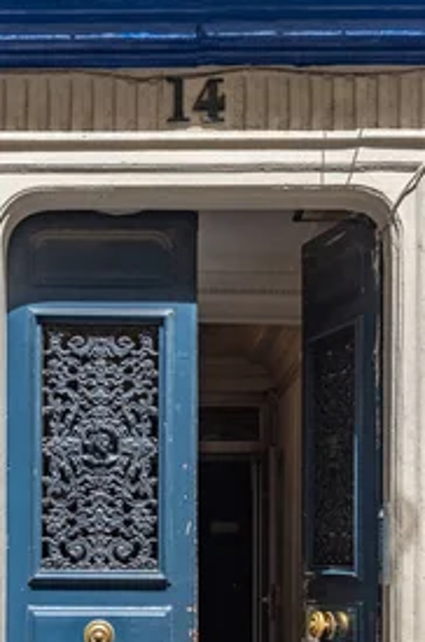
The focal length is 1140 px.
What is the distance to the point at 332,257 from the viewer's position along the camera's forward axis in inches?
203

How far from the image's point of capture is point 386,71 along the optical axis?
4683 mm

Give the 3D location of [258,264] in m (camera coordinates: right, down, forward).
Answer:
(0.25, -0.31, 6.46)

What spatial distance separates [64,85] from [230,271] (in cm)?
214

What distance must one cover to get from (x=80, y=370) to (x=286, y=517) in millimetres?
4362

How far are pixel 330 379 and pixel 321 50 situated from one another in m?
1.41

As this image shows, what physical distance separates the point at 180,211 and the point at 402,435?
51.9 inches

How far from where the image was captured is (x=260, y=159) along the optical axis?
4632mm

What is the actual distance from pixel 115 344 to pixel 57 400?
1.11 ft

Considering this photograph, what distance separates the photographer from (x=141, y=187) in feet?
15.3

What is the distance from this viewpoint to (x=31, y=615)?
455 cm

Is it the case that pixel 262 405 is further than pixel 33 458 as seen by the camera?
Yes

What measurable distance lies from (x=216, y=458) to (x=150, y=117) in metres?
5.60

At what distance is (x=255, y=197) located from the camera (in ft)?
15.5

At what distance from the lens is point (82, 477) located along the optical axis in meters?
4.67

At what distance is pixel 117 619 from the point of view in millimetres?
4571

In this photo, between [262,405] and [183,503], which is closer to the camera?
[183,503]

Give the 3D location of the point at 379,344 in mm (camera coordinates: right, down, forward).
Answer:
(691, 99, 4744)

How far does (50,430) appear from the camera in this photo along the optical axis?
470cm

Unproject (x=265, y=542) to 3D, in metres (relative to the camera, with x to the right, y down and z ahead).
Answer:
(0.43, 1.79, 9.08)

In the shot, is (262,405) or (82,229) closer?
(82,229)
